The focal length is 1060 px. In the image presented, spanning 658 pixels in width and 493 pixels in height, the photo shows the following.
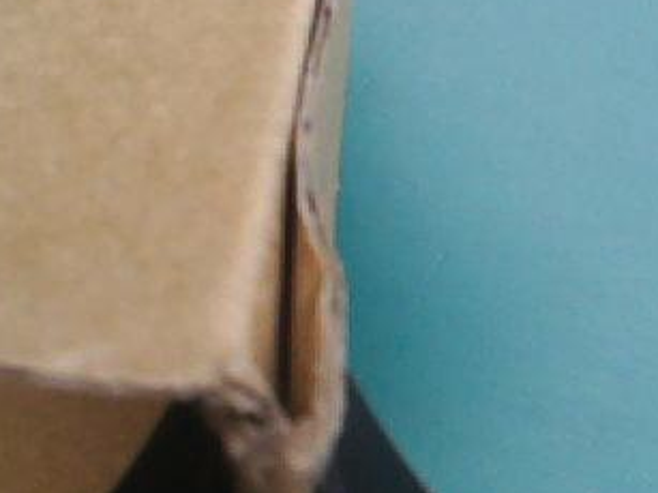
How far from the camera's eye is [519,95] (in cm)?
26.0

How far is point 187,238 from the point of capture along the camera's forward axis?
0.086 m

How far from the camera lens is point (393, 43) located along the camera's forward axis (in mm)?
260

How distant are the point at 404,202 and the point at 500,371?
47 millimetres

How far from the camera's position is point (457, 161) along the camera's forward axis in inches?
10.28

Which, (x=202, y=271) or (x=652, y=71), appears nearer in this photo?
(x=202, y=271)

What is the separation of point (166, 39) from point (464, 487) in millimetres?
186

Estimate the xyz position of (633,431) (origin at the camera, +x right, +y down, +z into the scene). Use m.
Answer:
(0.072, 0.043, 0.262)

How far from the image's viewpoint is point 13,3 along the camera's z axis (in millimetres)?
104

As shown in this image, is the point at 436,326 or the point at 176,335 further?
the point at 436,326

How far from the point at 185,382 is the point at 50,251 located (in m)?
0.016

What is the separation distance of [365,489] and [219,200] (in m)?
0.028

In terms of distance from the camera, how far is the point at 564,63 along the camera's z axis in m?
0.259

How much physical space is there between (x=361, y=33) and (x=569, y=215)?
2.64 inches

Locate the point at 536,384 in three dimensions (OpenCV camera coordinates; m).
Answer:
(0.050, 0.033, 0.263)

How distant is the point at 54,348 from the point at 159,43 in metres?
0.036

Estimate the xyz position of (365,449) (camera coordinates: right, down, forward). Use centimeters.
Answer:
(0.3, 1.9, 10.1)

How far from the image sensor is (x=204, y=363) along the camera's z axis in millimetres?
78

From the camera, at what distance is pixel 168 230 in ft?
0.282

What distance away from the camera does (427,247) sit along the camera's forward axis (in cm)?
26.2
